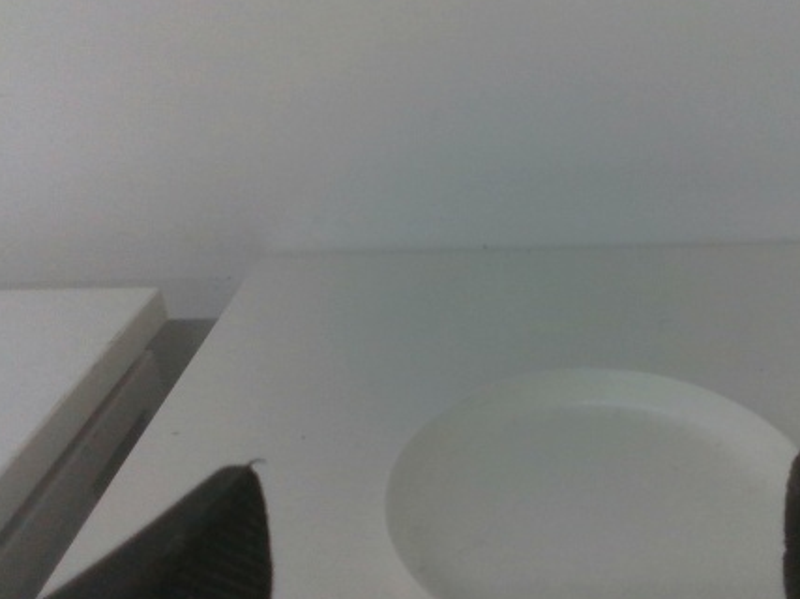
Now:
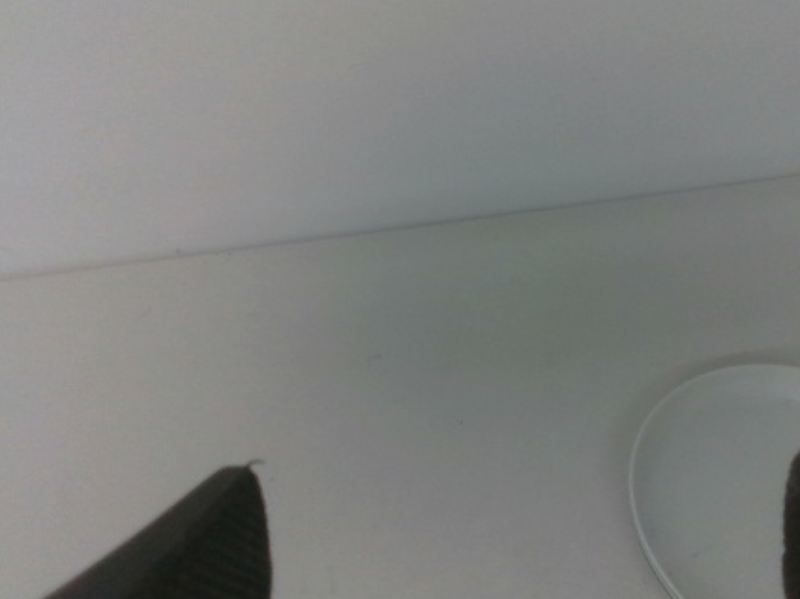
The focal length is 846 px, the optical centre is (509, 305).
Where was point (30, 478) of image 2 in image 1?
[321, 362]
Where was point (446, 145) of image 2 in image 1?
[733, 153]
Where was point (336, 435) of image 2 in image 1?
[611, 362]
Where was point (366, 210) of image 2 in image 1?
[645, 219]
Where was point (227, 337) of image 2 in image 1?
[507, 295]
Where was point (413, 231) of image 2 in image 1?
[688, 245]
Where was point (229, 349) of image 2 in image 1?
[509, 301]
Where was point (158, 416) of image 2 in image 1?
[440, 335]
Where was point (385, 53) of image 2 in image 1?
[689, 47]
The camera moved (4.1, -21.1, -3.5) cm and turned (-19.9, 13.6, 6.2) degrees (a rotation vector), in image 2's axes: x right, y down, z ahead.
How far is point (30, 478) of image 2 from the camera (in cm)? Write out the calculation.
Match in image 1: (321, 362)
Lens distortion: small
With the camera's turn undone = (321, 362) rotated by (19.9, -13.6, -6.2) degrees = (72, 88)
Disparity in y = 88 − 478 = -390 px
Pixels from centre = 88 − 305 = -217 px
Depth = (focal length × move down − pixels from centre × move ahead) ÷ disparity = (846 × (-21.1) − (-217) × (-3.5)) ÷ (-390) = (-17850.6 − 759.5) ÷ (-390) = -18610.1 ÷ (-390) = 47.7 cm
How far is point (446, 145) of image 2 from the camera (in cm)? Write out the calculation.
Match in image 1: (733, 153)
Lens distortion: small
With the camera's turn undone = (733, 153) rotated by (19.9, -13.6, -6.2) degrees = (505, -190)
Disparity in y = -190 − 145 = -335 px
Pixels from centre = -190 − 305 = -495 px
Depth = (focal length × move down − pixels from centre × move ahead) ÷ disparity = (846 × (-21.1) − (-495) × (-3.5)) ÷ (-335) = (-17850.6 − 1732.5) ÷ (-335) = -19583.1 ÷ (-335) = 58.5 cm
